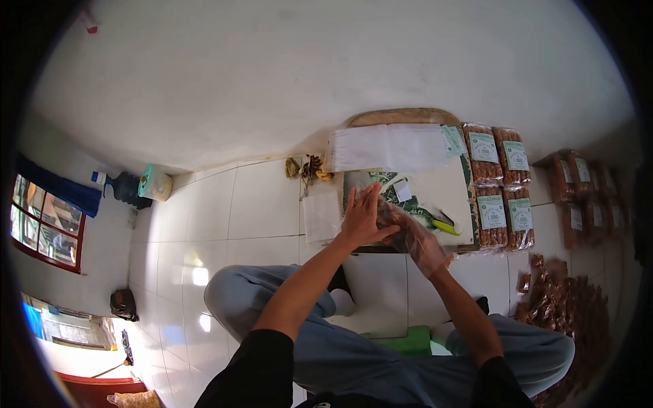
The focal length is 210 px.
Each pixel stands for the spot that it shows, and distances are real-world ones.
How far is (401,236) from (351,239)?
122 mm

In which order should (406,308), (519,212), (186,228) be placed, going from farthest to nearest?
1. (186,228)
2. (406,308)
3. (519,212)

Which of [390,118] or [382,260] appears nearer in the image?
[390,118]

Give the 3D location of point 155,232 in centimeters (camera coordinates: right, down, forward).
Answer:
(-133.4, 15.7, 118.0)

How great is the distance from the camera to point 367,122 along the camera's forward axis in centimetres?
60.9

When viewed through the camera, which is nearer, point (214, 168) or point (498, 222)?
point (498, 222)

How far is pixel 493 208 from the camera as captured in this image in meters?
0.481

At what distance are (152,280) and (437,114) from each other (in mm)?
1884

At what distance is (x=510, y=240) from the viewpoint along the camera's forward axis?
0.451 meters

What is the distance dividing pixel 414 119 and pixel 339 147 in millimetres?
260

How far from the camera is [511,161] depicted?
447 millimetres

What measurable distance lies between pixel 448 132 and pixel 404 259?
1.443 feet

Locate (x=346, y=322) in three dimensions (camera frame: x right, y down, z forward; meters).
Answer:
(0.062, 0.402, 0.680)

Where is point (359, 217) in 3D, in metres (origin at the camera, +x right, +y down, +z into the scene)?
(0.074, 0.014, 0.516)

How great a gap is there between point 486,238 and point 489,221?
0.168ft

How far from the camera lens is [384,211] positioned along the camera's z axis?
534 mm

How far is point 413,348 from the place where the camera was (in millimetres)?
443

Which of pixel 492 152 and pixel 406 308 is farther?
pixel 406 308

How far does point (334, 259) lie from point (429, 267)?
0.214 m

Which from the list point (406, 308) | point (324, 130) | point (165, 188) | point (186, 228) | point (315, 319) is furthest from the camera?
point (165, 188)

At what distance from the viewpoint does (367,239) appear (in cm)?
50.3

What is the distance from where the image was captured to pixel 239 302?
30.8 cm

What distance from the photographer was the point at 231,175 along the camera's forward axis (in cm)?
105.3
